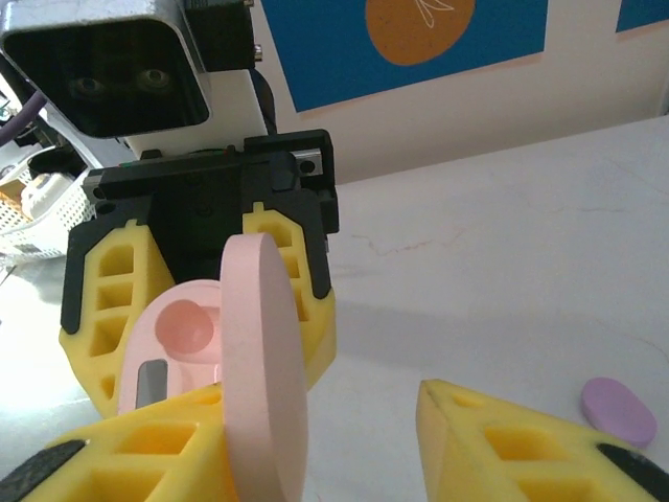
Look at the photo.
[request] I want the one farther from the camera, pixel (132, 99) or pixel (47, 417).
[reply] Pixel (47, 417), I'd say.
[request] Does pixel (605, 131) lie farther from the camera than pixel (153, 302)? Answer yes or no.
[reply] yes
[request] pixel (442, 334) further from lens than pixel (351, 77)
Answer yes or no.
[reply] no
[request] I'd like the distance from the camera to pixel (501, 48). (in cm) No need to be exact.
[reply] Approximately 65 cm.
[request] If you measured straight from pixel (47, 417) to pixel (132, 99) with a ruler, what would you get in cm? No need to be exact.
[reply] They're about 58 cm apart.
